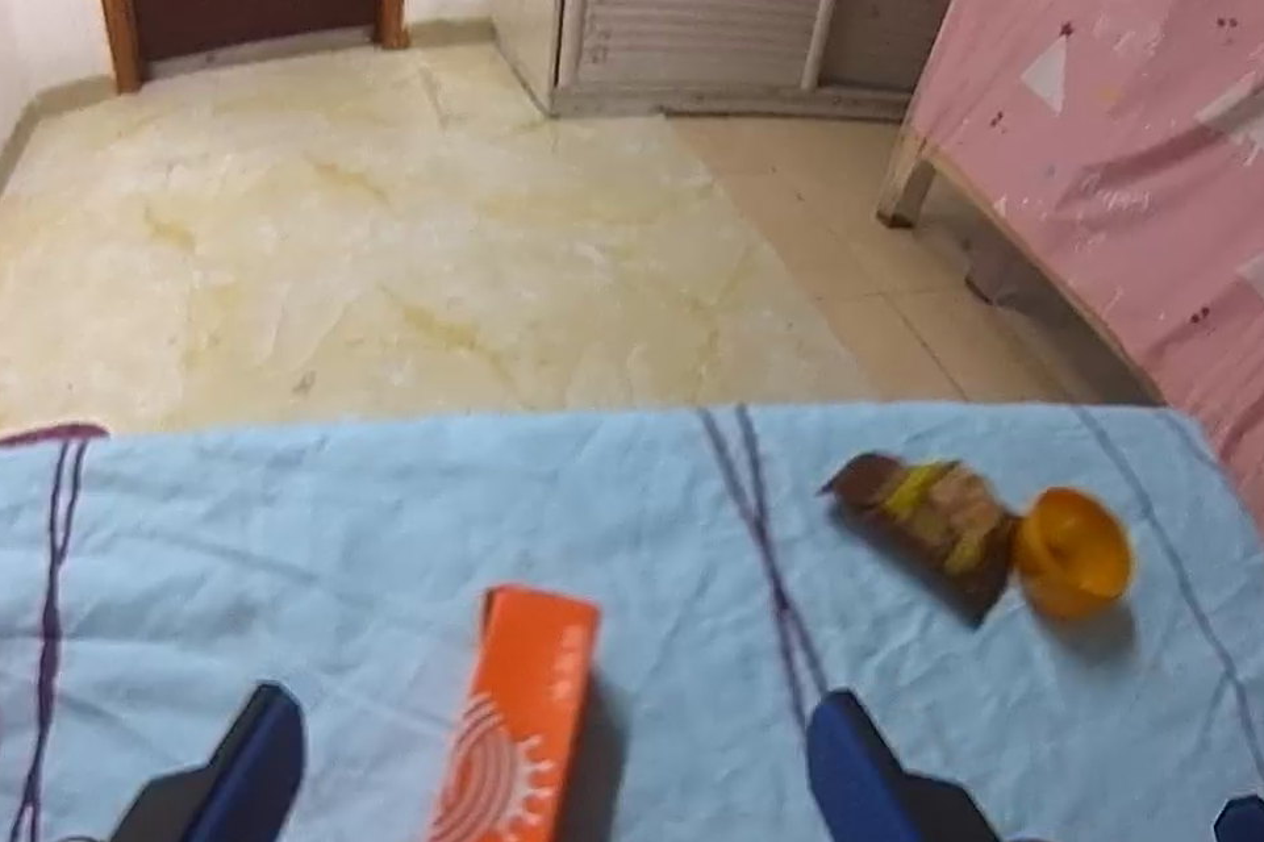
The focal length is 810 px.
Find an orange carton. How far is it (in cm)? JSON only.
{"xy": [493, 822], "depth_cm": 15.1}
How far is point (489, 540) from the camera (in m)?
0.219
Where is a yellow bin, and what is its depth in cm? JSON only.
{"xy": [1071, 544], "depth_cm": 22.1}
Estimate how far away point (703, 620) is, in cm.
21.0
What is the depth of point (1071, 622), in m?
0.217
